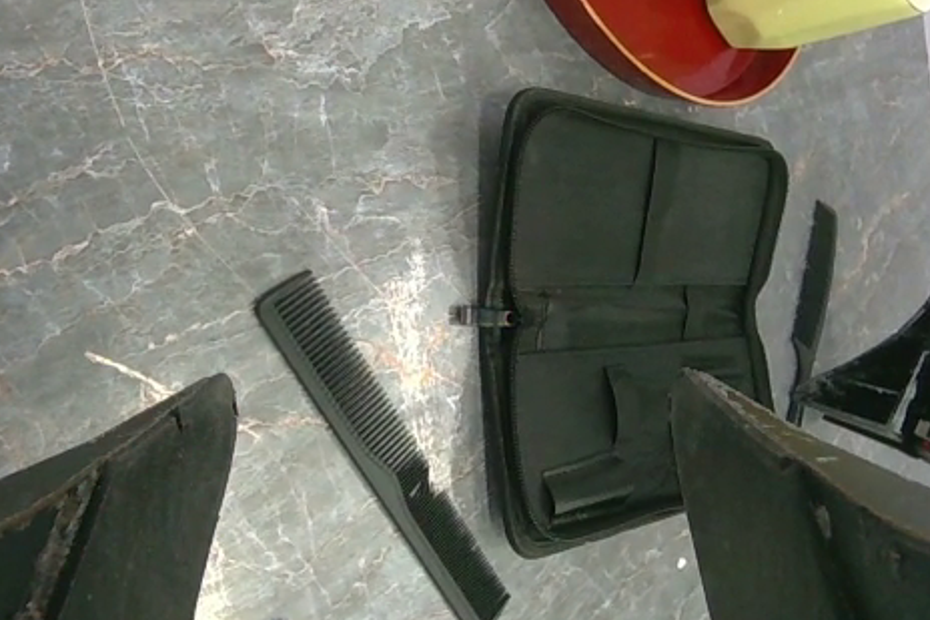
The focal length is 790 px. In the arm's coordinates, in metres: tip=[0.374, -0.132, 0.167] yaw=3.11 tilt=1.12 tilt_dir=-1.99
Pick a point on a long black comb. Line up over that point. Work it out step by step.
Long black comb: at (309, 334)
Where the gripper would land: (179, 386)
Offset right in the picture: about 0.049 m
Offset up in the picture: about 0.020 m
Picture right, in the arm's axes = (cos(yaw), sin(yaw)) = (cos(3.11), sin(3.11)) = (-1.000, 0.032)
Picture up, in the arm's axes = (-sin(yaw), cos(yaw)) = (-0.032, -1.000)
Move = offset right * picture right + offset up * picture up = 0.049 * (-1.000, 0.032) + 0.020 * (-0.032, -1.000) = (-0.050, -0.018) m
New position = tip + move = (0.374, -0.132) + (-0.050, -0.018) = (0.324, -0.150) m
Distance to move = sqrt((-0.050)^2 + (-0.018)^2) = 0.053 m
Lined up already (within 0.02 m)? 0.053 >= 0.02, so no
